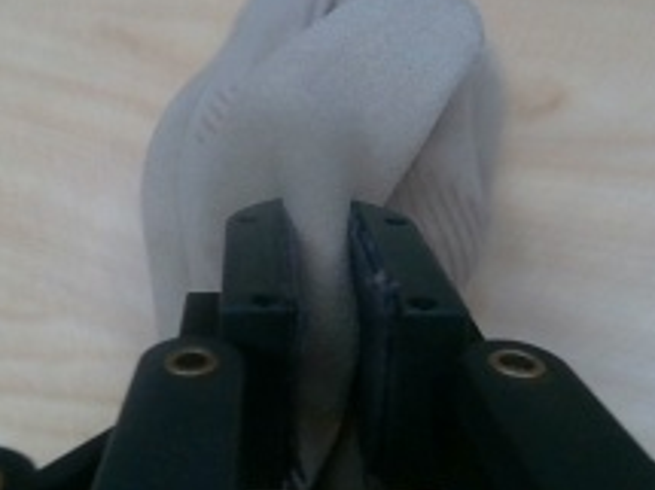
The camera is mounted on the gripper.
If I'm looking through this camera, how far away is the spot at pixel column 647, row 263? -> roughly 15 cm
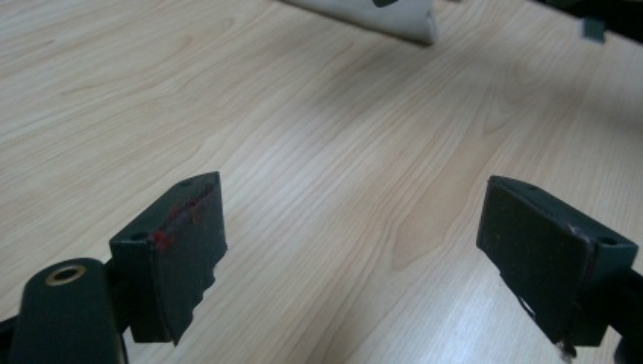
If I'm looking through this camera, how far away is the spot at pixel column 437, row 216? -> roughly 19 cm
